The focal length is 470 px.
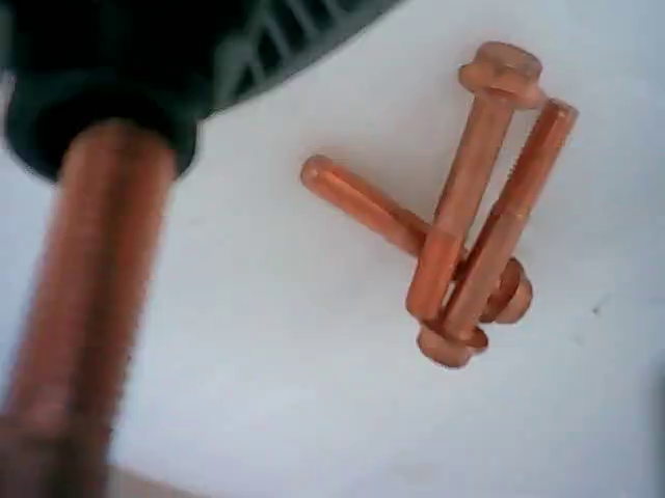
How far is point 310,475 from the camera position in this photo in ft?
0.63

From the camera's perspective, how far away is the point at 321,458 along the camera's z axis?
0.621 feet

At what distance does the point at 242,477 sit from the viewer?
7.43 inches

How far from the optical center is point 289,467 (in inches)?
7.48

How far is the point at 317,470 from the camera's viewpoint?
0.19 meters

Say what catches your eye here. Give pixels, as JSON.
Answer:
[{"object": "copper shank", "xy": [83, 311]}, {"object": "black sleeve", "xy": [95, 94]}]
